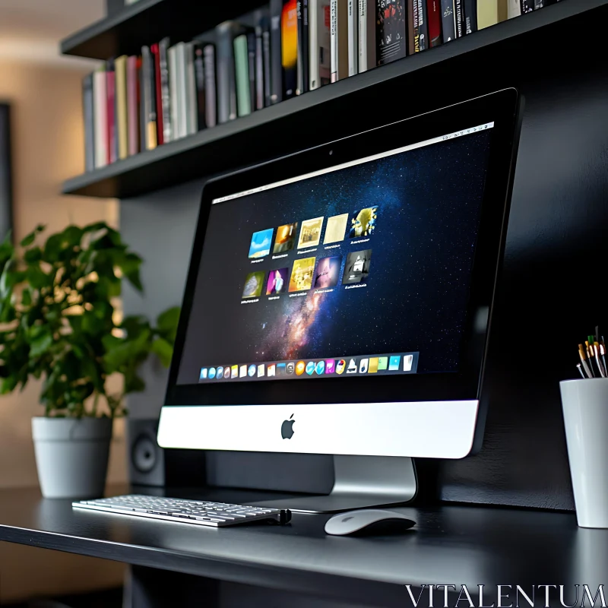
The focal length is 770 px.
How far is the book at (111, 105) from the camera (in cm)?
180.2
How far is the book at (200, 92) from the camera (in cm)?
156.6
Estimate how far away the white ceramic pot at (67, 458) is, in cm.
146.2
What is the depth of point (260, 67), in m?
1.44
